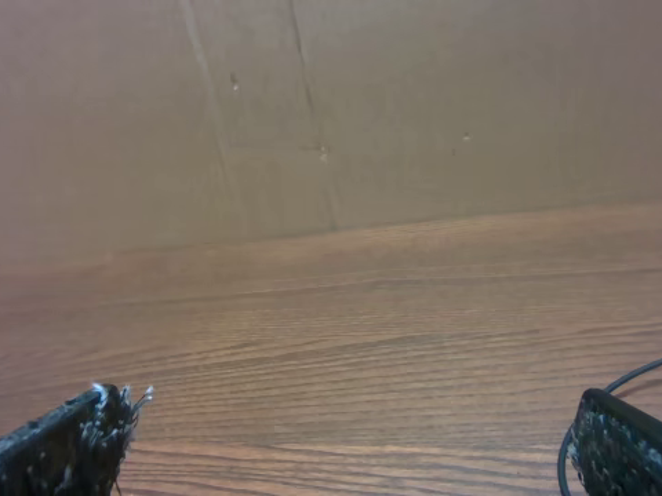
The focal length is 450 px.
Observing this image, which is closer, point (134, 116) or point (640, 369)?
point (640, 369)

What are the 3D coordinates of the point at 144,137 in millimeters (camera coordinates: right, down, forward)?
(-270, -162, 666)

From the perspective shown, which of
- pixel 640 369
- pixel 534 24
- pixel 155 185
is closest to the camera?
pixel 640 369

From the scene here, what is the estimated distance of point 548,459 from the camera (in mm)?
268

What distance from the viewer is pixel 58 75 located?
2.142 ft

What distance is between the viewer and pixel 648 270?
414 millimetres

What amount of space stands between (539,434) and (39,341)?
54.5 cm

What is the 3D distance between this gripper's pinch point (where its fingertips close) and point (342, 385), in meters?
0.283

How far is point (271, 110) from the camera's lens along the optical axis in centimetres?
60.8

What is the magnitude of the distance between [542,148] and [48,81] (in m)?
0.690

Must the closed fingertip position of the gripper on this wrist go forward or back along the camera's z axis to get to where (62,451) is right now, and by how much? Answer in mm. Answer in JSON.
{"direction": "back", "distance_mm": 20}

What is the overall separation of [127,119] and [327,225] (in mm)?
325

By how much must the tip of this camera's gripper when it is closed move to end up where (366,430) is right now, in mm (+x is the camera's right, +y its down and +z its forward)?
(20, 97, 226)

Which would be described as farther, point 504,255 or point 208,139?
point 208,139

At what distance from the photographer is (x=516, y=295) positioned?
1.391 feet

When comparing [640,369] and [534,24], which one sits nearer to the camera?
[640,369]

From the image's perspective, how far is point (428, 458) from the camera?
0.289m

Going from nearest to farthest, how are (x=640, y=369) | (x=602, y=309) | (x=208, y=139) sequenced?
1. (x=640, y=369)
2. (x=602, y=309)
3. (x=208, y=139)

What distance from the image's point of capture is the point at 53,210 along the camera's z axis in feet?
2.492

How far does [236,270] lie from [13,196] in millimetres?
442

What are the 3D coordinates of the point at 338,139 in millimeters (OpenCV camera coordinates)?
(12, -146, 604)

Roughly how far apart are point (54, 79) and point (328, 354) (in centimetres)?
57.4

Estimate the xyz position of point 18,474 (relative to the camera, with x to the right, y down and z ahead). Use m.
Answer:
(-0.044, 0.032, 0.066)

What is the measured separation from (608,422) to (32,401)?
50.3 centimetres

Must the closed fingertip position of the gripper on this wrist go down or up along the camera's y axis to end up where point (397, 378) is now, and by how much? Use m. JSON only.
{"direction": "down", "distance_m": 0.071}

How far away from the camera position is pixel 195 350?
0.459 m

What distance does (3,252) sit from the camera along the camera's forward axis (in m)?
0.825
